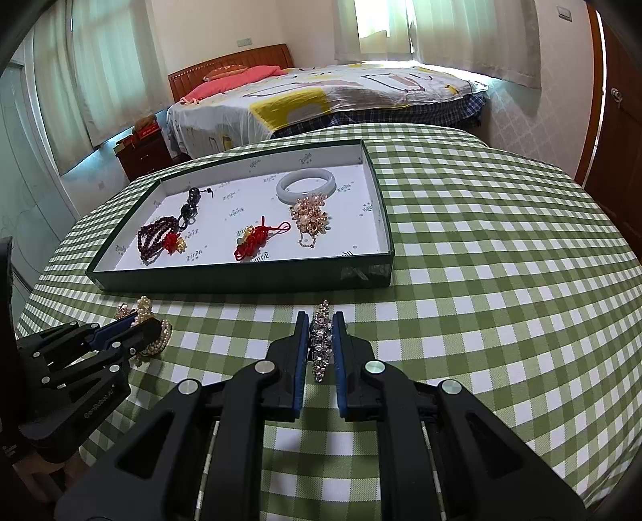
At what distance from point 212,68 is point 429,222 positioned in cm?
271.1

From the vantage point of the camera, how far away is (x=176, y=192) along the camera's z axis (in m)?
0.352

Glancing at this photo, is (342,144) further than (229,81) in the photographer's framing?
No

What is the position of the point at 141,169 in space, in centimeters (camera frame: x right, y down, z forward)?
(-156.4, -77.8, 164.7)

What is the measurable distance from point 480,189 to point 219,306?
0.314 meters

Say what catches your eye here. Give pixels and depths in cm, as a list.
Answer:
- tray (241,281): 17.6 cm

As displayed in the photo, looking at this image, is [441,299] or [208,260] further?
[208,260]

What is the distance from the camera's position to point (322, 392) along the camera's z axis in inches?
5.12

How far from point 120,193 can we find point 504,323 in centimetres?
87.1

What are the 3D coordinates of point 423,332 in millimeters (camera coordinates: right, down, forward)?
(67, 48, 146)

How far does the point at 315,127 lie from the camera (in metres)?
0.603

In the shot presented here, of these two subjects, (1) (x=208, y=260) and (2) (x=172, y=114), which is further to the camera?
(2) (x=172, y=114)

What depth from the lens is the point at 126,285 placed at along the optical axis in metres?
0.198

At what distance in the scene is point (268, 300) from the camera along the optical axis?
183 millimetres

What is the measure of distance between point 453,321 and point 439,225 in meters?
0.102

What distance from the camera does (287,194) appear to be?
0.863 ft

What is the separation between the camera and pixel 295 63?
216.7 cm

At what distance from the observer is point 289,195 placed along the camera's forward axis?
0.857 ft
